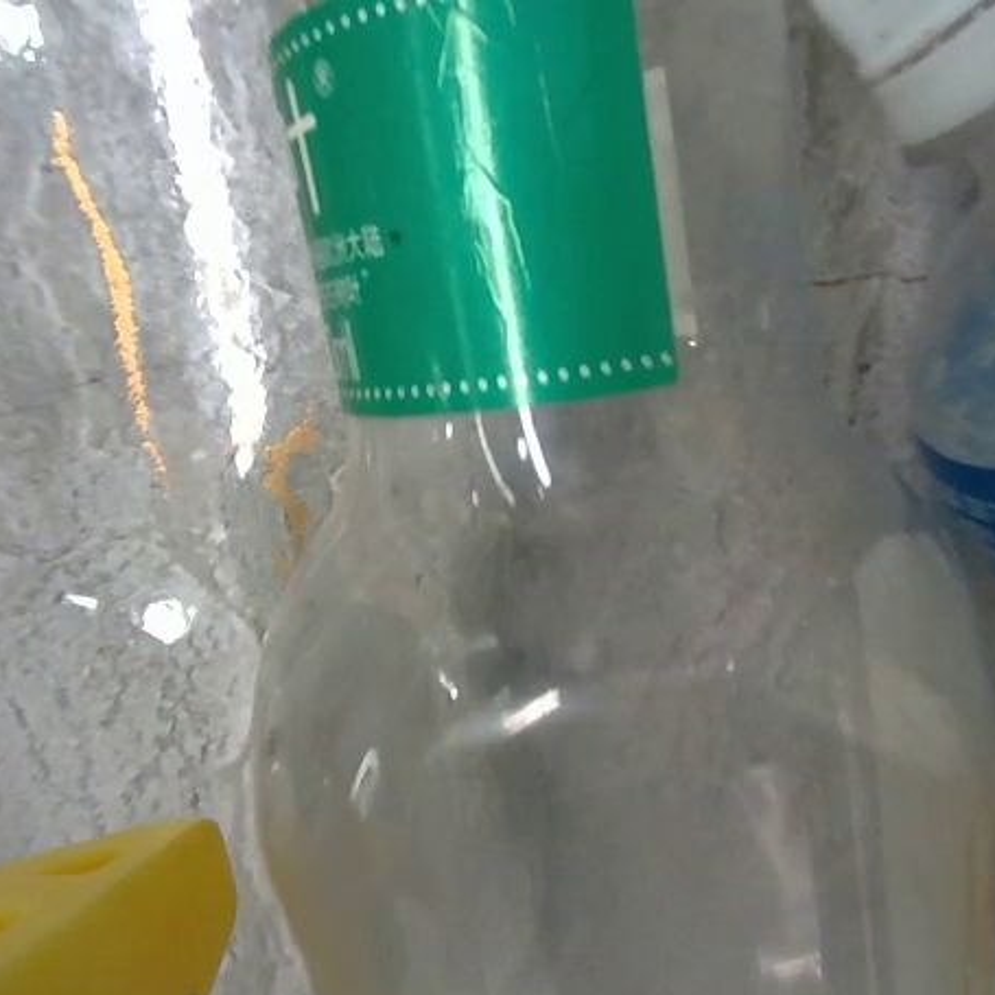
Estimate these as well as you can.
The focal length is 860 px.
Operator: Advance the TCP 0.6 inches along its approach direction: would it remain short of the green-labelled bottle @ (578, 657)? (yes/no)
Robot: Yes
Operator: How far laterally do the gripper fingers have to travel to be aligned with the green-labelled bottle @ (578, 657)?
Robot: Should be 0.3 inches left.
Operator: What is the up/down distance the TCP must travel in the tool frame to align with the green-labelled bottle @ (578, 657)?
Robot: I'd say 0.2 inches up.
